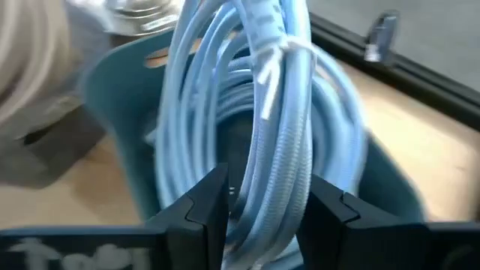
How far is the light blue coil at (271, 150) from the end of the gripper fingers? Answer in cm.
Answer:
roughly 3.7 cm
